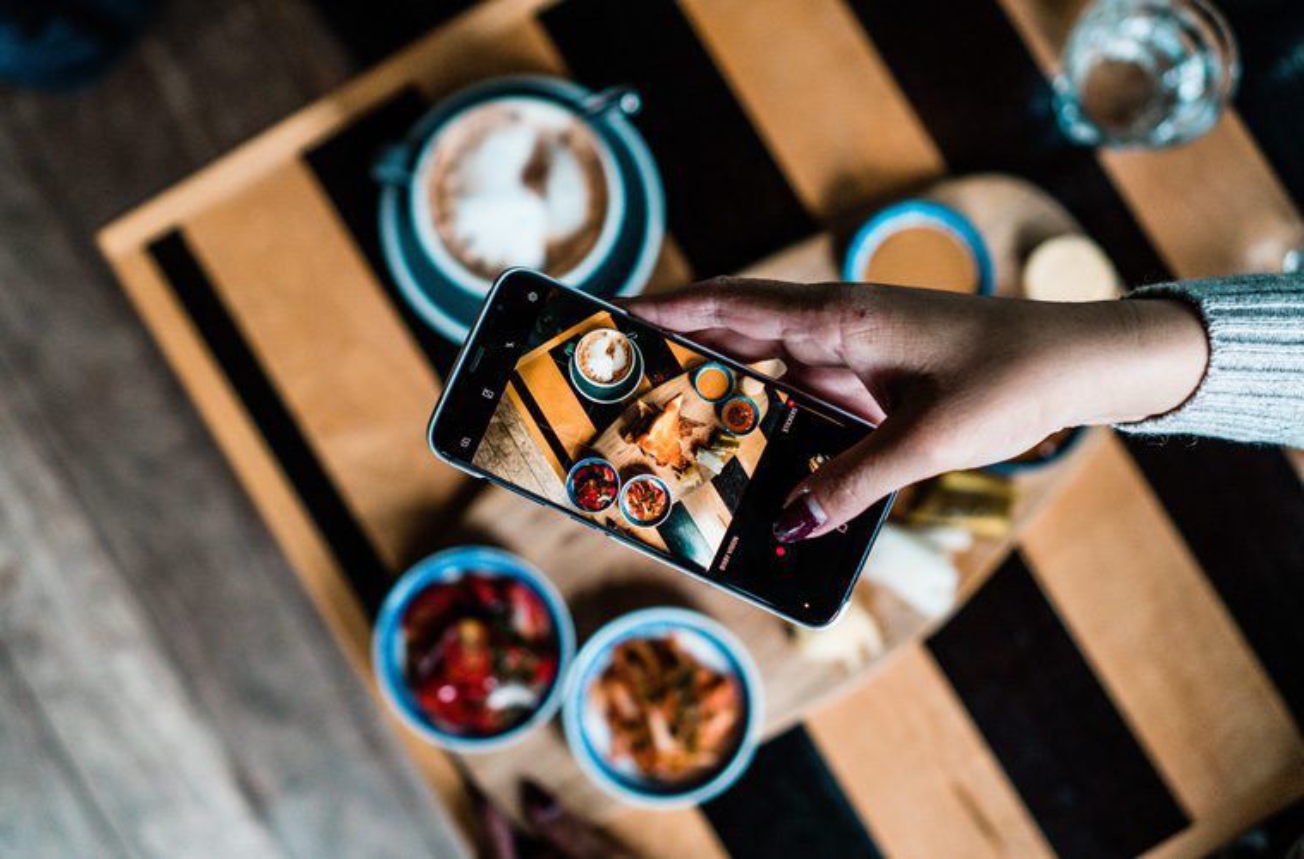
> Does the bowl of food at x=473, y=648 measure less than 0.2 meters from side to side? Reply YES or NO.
YES
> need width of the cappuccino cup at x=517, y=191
0.102 meters
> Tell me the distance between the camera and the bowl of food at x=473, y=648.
0.566 meters
